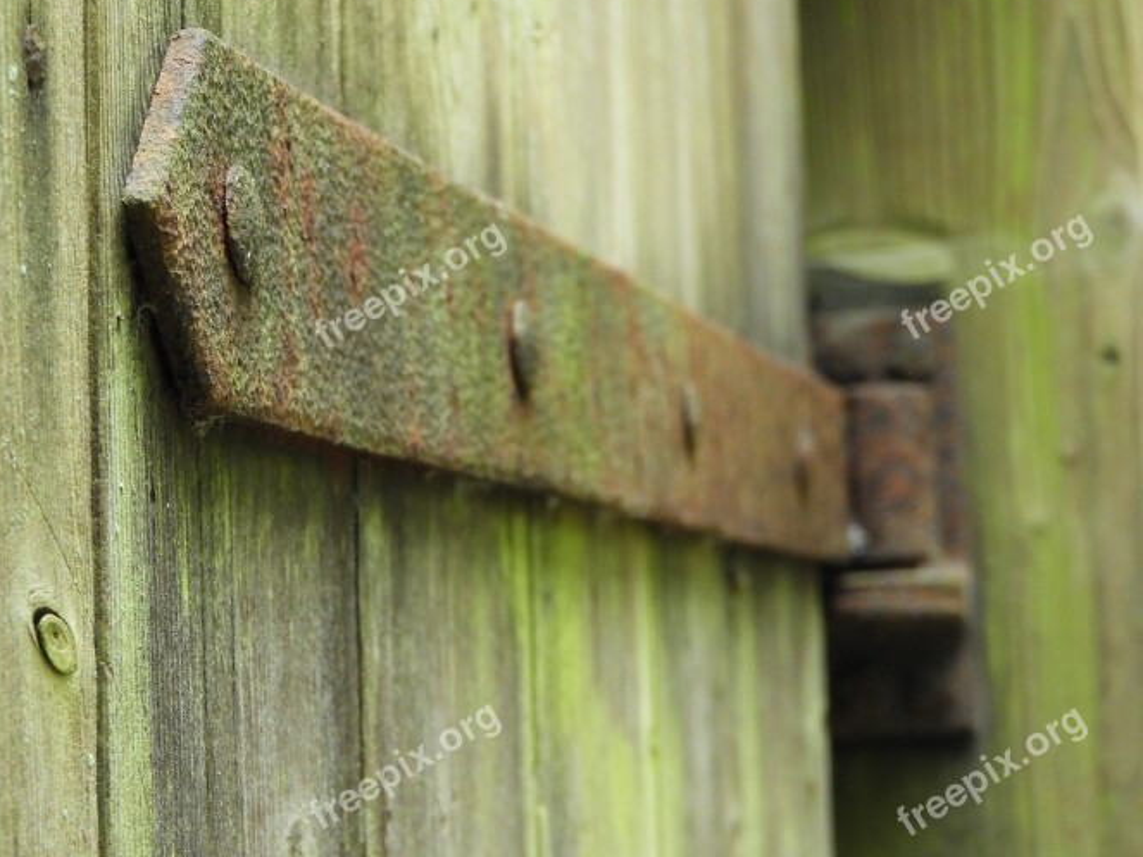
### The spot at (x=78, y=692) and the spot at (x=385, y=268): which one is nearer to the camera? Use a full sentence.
Measured from the camera, the closer of the spot at (x=78, y=692) and the spot at (x=385, y=268) is the spot at (x=78, y=692).

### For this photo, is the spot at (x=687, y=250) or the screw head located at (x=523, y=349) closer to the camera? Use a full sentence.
Measured from the camera, the closer of the spot at (x=687, y=250) and the screw head located at (x=523, y=349) is the screw head located at (x=523, y=349).

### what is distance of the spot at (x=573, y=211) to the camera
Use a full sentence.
From where the picture was taken, the spot at (x=573, y=211) is about 69.7 cm away.

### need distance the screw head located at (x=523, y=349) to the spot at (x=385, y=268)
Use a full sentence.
The direct distance between the screw head located at (x=523, y=349) and the spot at (x=385, y=268) works out to 6.9 cm.

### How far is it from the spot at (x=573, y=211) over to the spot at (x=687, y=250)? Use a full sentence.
The estimated distance from the spot at (x=687, y=250) to the spot at (x=573, y=211) is 11.1 cm.

